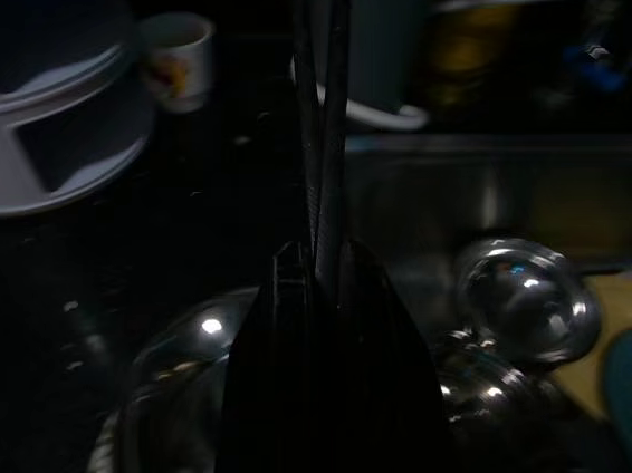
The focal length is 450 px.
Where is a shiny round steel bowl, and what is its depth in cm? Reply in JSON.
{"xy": [526, 305], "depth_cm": 55.6}
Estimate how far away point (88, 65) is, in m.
0.37
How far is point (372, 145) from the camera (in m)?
0.52
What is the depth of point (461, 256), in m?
0.59
